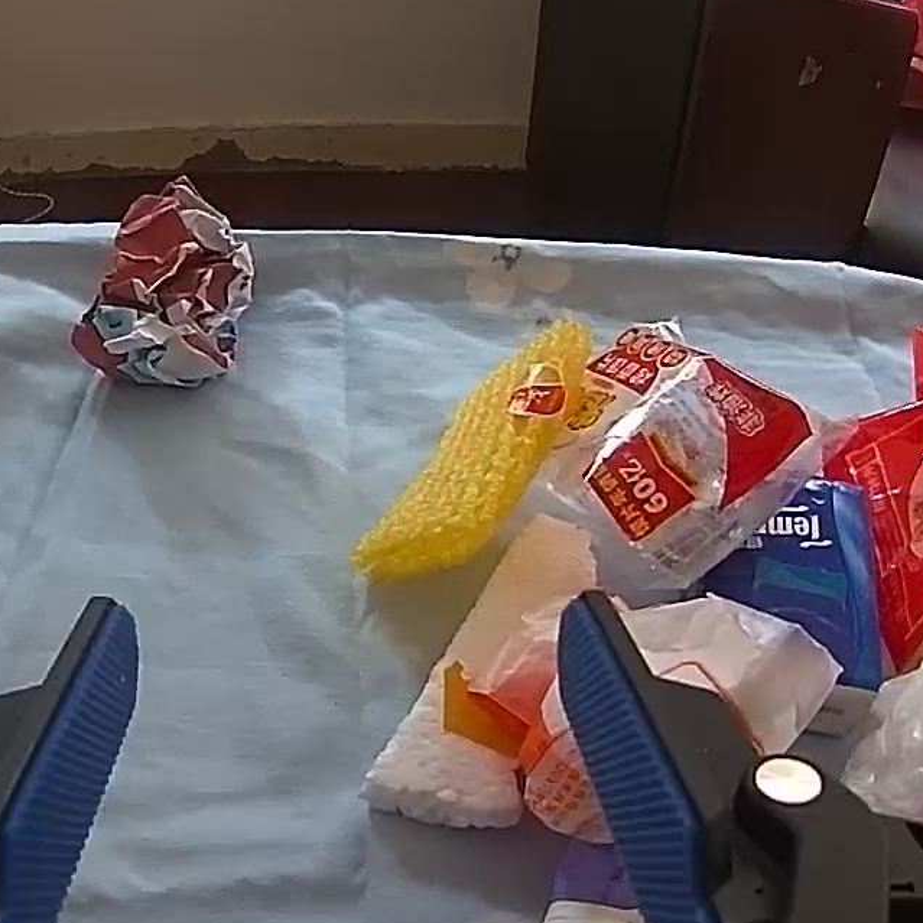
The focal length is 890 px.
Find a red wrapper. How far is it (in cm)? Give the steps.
Pixel: (162, 317)
Edges: (136, 382), (214, 210)
Apparent size = sqrt((214 - 136)^2 + (382 - 210)^2) = 189 px
True size: about 6.4 cm
Depth = focal length * true size / apparent size = 890 * 6.4 / 189 = 30.1 cm
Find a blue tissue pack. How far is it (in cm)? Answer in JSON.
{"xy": [805, 571], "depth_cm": 20.9}
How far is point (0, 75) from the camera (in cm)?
126.7
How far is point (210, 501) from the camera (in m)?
0.261
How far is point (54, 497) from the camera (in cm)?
26.1
